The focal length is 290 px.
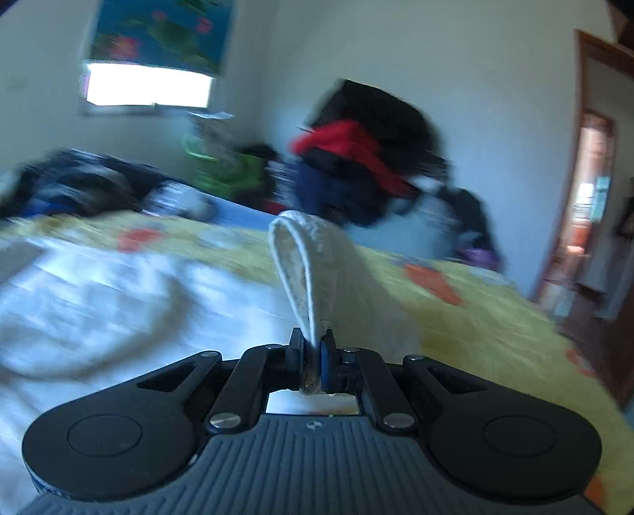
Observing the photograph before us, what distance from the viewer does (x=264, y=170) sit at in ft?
7.764

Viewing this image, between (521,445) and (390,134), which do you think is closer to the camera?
(521,445)

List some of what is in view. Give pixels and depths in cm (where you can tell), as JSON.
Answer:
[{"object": "wooden doorway", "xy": [594, 197]}, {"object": "window", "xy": [146, 89]}, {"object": "white puffer jacket", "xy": [118, 300]}, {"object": "bed", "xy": [495, 317], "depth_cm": 41.8}]

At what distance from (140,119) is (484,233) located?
2422mm

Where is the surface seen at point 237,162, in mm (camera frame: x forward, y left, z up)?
(2165, 568, 797)

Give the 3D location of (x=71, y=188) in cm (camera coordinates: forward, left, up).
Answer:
(53.9, 59.8, 19.0)

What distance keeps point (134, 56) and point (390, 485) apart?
2443mm

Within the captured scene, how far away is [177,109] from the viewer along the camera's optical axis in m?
1.927

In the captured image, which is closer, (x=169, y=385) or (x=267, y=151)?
(x=169, y=385)

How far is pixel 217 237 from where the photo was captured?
22.58 inches

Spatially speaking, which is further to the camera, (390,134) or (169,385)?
(390,134)

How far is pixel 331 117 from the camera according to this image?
1487 millimetres

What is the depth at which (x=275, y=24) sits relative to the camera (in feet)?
7.025

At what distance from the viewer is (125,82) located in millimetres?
1522

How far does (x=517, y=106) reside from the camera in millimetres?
1268

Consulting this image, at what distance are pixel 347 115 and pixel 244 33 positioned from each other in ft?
5.458

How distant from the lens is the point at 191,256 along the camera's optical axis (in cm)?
48.4

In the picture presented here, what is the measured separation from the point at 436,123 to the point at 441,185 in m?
0.449
